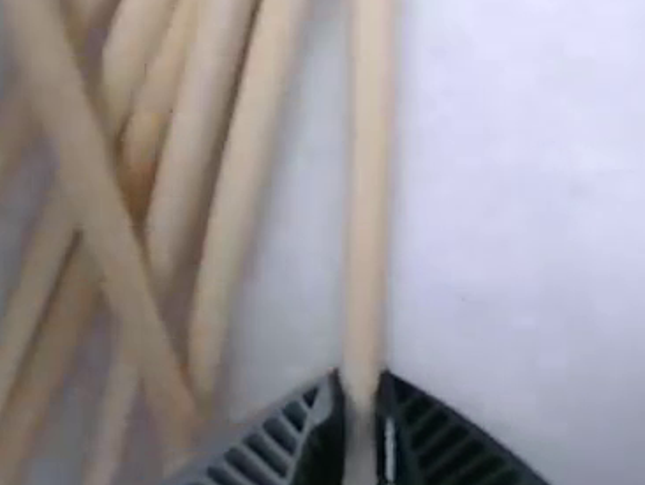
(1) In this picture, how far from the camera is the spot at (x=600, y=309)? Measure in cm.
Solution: 11.8 centimetres
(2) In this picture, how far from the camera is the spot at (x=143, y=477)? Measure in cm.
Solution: 13.9 centimetres
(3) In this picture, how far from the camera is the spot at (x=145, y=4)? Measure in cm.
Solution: 11.3 centimetres
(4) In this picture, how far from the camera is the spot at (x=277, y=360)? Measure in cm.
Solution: 13.7 centimetres
